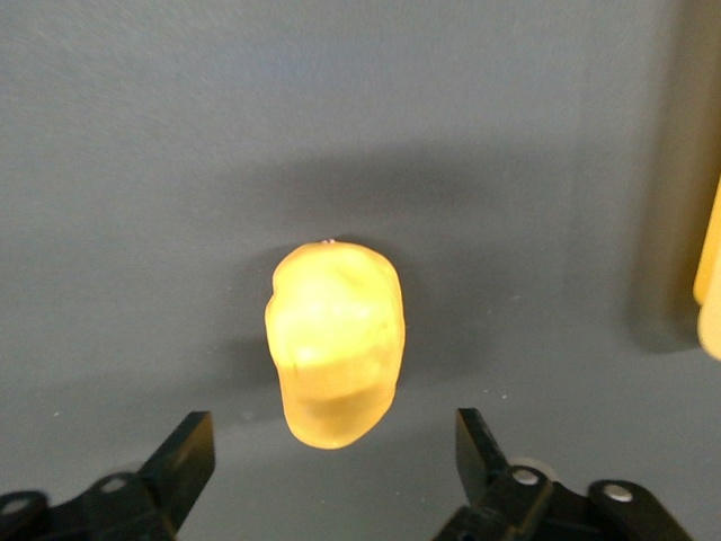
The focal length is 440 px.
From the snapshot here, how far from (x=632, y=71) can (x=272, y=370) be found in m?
0.223

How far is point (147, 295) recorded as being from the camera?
20.1cm

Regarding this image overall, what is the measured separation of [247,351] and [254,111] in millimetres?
114

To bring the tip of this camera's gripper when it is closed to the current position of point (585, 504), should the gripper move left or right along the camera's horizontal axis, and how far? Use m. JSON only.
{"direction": "right", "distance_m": 0.062}

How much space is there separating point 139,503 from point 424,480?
21.5 cm

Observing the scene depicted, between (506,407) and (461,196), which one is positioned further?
(506,407)

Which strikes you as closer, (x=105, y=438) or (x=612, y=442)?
(x=105, y=438)

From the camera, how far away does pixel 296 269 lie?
17.9 centimetres

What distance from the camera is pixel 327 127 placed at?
185 mm

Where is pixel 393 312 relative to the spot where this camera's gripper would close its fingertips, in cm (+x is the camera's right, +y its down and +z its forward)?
(2.3, -4.7, 1.9)

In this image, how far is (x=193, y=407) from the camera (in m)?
0.228

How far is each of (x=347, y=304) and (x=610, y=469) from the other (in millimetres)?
252

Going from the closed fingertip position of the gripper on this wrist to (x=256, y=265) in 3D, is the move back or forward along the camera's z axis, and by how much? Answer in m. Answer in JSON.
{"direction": "forward", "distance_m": 0.039}

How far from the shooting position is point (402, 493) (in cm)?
27.8

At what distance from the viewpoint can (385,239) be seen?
0.209 metres

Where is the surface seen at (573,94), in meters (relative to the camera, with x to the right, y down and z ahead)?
(0.095, -0.082, 0.196)

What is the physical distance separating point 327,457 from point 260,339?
0.088 metres

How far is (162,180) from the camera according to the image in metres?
0.183

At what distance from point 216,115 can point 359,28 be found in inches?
2.64

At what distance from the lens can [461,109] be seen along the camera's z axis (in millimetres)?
191

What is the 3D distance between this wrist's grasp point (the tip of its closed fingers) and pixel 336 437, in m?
0.026

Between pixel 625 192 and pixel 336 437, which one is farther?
pixel 625 192

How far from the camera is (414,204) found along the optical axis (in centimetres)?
20.4

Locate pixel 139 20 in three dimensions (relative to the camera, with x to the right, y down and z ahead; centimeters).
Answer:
(-8.3, -9.4, 16.0)

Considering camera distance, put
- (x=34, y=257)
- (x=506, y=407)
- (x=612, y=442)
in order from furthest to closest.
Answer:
(x=612, y=442), (x=506, y=407), (x=34, y=257)

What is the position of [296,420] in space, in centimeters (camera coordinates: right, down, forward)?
(-2.9, 6.3, 18.8)

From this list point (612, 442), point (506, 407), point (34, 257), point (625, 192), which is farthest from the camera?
point (612, 442)
